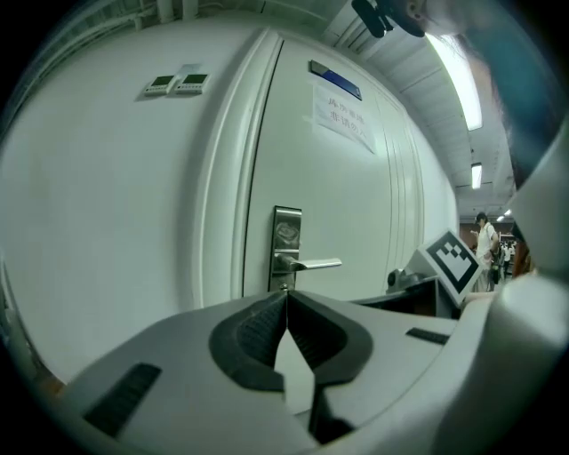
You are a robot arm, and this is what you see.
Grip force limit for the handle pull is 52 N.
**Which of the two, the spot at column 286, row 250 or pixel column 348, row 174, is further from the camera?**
pixel column 348, row 174

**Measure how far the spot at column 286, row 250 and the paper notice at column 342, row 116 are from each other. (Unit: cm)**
51.1

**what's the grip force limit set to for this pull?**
The grip force limit is set to 52 N.

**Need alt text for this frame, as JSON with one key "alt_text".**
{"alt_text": "Fisheye view of a gripper facing a closed white door with a silver lever handle"}

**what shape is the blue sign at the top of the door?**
a long, thin rectangle

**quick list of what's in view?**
A white door with a metal lever handle, a paper notice and a blue sign on it, two wall controllers, ceiling lights, a black-and-white square tag, people in the background and the gripper in front.

